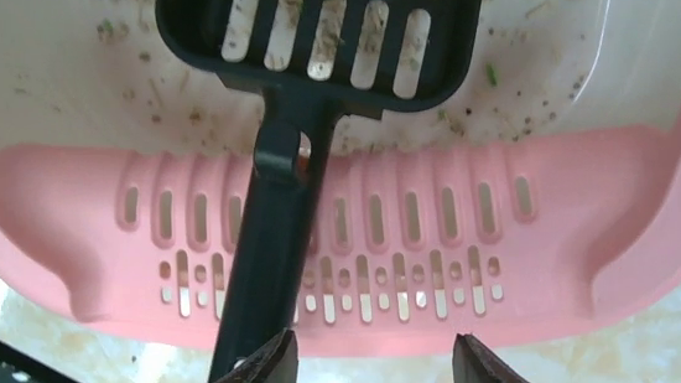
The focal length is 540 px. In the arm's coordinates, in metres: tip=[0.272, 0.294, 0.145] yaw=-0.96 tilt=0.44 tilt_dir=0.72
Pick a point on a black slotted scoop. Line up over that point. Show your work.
Black slotted scoop: at (307, 102)
Going straight down, the gripper lands at: (383, 283)
Offset right in the picture: about -0.023 m
Offset up in the picture: about 0.059 m
Picture right, in the arm's axes = (cos(yaw), sin(yaw)) = (cos(-0.96), sin(-0.96)) = (0.574, -0.819)
Picture up, in the arm's axes = (-sin(yaw), cos(yaw)) = (0.819, 0.574)
Move = offset right * picture right + offset up * picture up = -0.023 * (0.574, -0.819) + 0.059 * (0.819, 0.574) = (0.035, 0.053) m
Goal = tip + move = (0.272, 0.294) + (0.035, 0.053) = (0.307, 0.347) m
Length of the move = sqrt(0.035^2 + 0.053^2) = 0.064 m
Lined up to begin with (within 0.02 m)? 0.064 >= 0.02, so no
